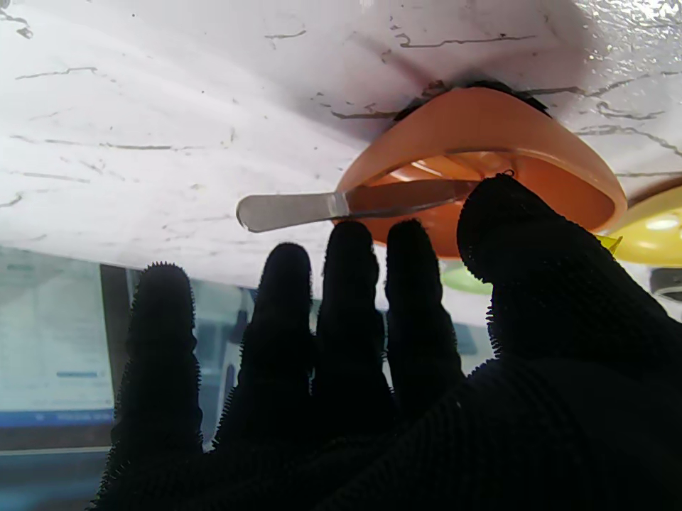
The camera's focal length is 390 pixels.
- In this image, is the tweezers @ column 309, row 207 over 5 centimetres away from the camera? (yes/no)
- Yes.
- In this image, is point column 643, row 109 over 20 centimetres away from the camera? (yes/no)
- No.
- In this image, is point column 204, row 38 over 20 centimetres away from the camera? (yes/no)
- No.
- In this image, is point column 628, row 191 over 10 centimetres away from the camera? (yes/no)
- Yes.
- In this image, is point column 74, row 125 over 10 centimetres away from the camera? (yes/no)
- Yes.
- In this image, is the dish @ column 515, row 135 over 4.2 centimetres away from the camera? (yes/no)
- Yes.
